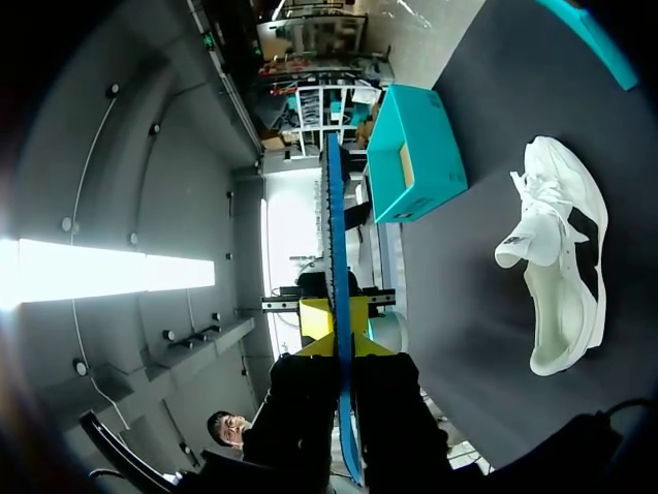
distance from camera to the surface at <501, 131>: 0.26 m
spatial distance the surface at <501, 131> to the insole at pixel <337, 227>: 0.41 m
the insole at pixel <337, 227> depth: 0.08 m
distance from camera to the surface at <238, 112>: 3.36 m
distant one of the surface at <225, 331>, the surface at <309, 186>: The surface at <309, 186>
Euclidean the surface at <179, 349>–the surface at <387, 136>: 3.32 m
